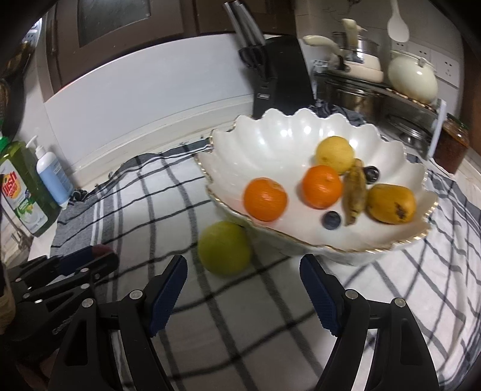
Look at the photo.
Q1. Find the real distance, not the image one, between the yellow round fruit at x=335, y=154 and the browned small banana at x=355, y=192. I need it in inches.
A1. The distance is about 2.5 inches.

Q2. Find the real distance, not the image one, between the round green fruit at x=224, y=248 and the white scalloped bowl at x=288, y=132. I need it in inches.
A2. The distance is about 9.1 inches.

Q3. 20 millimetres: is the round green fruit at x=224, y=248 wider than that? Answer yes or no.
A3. Yes

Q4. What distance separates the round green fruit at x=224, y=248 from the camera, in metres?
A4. I'd say 0.143 metres.

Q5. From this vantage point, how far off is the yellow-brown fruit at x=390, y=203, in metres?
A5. It's 0.142 metres away.

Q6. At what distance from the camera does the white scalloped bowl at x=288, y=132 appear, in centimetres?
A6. I'd estimate 28.8 centimetres.

